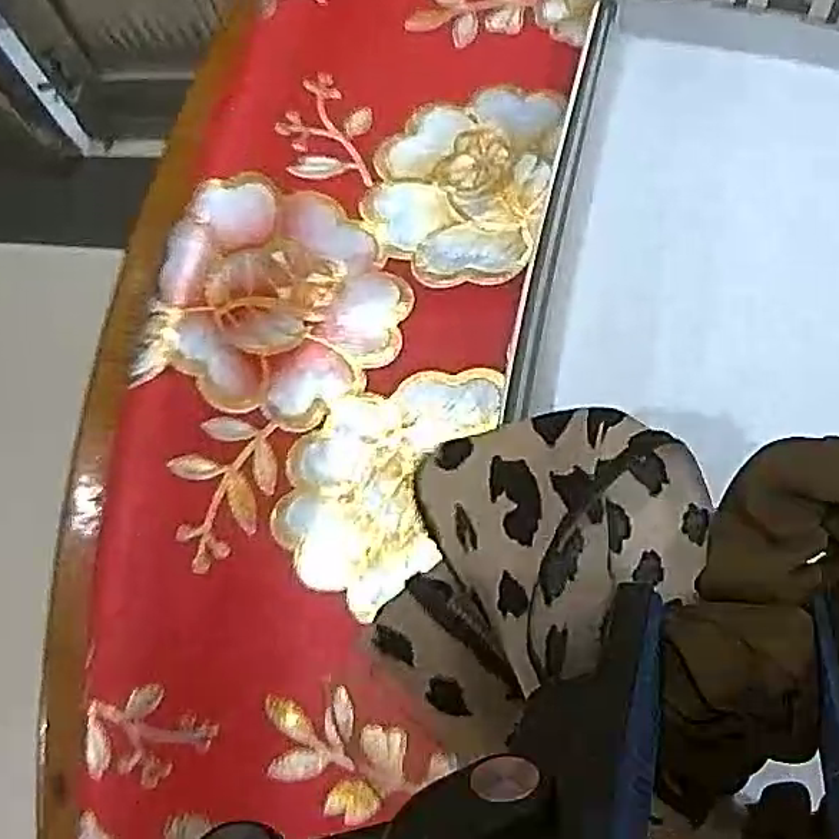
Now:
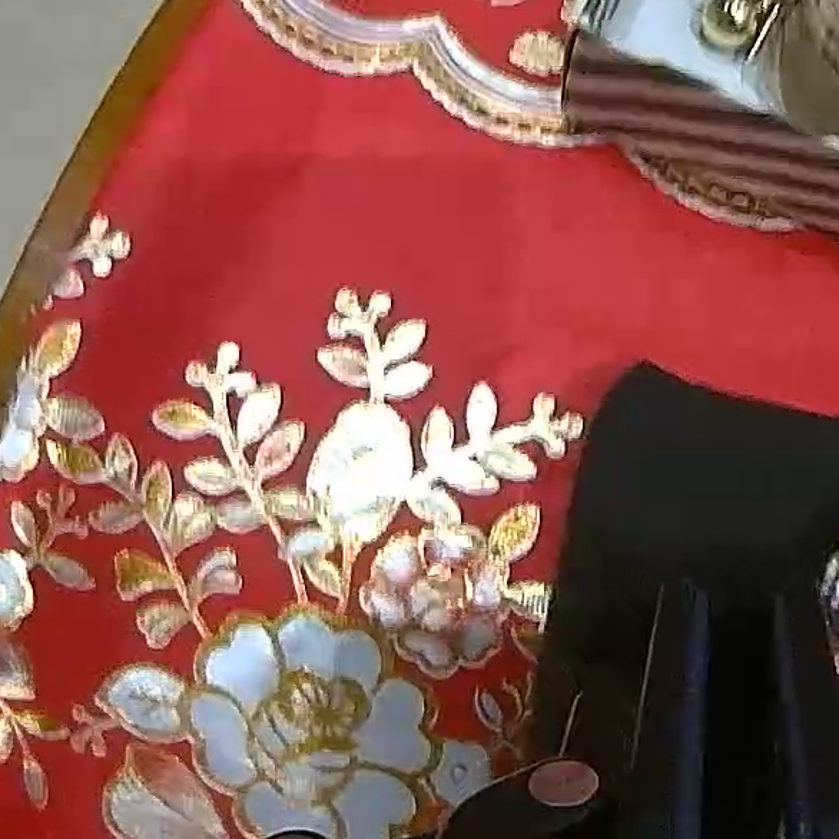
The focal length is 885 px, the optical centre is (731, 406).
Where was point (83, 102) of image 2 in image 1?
[43, 411]
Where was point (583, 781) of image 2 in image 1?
on the gripper
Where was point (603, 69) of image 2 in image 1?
out of view
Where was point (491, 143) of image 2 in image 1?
out of view
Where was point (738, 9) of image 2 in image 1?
hidden
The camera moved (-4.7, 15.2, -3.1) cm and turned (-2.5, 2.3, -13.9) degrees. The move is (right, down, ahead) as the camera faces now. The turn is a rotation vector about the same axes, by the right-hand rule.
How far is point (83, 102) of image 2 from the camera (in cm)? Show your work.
Match in image 1: (43, 411)
Lens distortion: too large to triangulate
Depth by eye ≈ 89.0 cm
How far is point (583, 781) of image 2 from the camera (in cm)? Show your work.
Match in image 1: it moves with the camera, so can't triangulate
Depth by eye ≈ 7.9 cm
